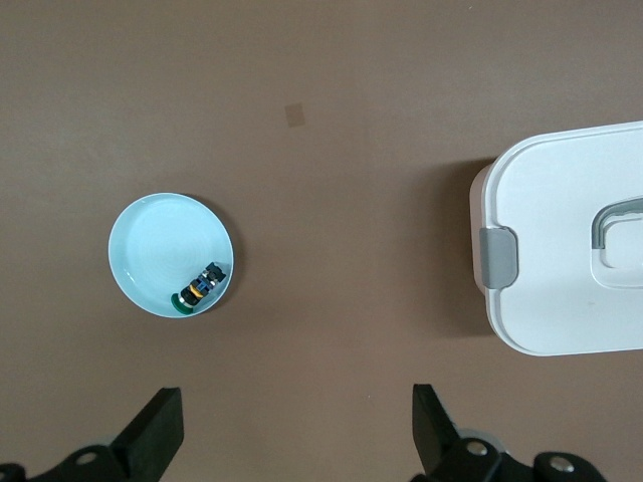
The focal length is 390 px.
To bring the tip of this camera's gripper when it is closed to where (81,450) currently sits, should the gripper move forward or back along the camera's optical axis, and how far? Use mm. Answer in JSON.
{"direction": "back", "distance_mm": 60}

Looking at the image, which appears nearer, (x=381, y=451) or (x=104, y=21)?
(x=104, y=21)

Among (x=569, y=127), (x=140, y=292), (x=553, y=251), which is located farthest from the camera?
(x=140, y=292)

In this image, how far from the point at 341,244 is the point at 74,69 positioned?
0.447 m

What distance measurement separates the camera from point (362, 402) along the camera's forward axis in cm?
60.6

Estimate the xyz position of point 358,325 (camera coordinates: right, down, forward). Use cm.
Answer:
(5.0, 12.1, 58.4)

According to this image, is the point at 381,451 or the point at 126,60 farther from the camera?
the point at 381,451

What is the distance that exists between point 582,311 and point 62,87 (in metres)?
0.720

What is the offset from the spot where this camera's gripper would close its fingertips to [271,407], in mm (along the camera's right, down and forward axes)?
(-74, 194, 451)

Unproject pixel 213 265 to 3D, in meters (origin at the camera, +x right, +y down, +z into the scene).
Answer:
(-0.161, 0.029, 0.562)

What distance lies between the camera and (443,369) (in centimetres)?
59.0

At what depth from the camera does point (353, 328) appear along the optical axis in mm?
585

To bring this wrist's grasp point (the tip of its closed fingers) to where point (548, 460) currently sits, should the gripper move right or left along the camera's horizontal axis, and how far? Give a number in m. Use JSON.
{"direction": "right", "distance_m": 0.066}

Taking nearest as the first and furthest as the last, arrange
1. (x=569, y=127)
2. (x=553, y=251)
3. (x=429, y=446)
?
(x=429, y=446) → (x=553, y=251) → (x=569, y=127)

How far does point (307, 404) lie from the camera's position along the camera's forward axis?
611 millimetres

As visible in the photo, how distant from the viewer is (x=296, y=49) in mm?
521

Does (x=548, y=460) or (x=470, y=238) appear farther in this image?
(x=470, y=238)

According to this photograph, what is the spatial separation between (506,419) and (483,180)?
40.2 centimetres

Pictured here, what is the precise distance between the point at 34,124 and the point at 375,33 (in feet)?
1.635

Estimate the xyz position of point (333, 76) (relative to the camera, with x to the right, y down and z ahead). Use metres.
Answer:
(0.011, -0.228, 0.524)

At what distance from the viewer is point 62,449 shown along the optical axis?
25.51 inches

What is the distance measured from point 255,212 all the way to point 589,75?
0.484m

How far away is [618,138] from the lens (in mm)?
378

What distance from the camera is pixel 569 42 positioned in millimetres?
503

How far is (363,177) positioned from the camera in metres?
0.546

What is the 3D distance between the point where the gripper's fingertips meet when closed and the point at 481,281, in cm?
33.9

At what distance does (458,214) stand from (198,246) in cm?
37.9
